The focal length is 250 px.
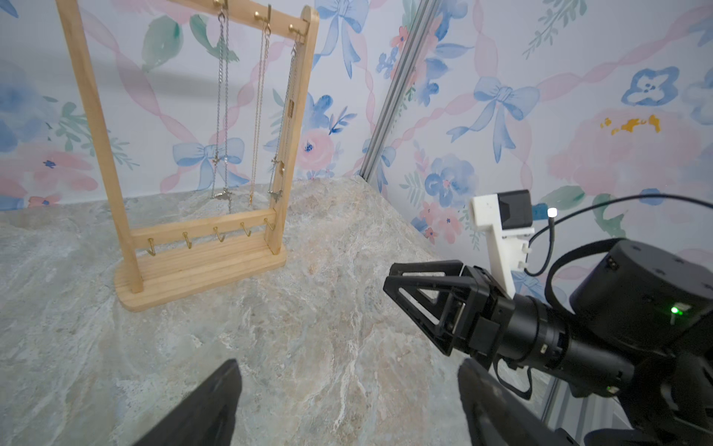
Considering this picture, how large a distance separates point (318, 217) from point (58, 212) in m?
0.454

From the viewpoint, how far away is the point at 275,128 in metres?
0.614

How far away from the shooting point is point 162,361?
1.023ft

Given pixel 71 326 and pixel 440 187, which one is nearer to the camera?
pixel 71 326

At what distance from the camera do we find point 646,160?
0.429 metres

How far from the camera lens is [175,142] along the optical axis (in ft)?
1.630

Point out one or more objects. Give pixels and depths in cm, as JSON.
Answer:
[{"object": "low rail", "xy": [200, 230], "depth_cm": 37.0}]

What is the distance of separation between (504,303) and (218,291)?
15.54 inches

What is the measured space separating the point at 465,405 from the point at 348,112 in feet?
2.386

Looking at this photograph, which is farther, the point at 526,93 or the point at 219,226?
the point at 526,93

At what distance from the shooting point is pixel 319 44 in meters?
0.558

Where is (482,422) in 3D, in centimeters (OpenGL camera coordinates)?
(4.2, -5.9, -8.0)

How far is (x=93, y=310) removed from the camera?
0.328 m

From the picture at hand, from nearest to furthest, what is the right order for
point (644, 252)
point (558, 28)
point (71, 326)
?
point (644, 252)
point (71, 326)
point (558, 28)

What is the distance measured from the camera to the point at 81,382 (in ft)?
0.903

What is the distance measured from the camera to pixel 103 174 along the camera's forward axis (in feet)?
0.842

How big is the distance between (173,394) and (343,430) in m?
0.210

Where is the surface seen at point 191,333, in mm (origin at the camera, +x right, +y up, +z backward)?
(-221, -138, -345)
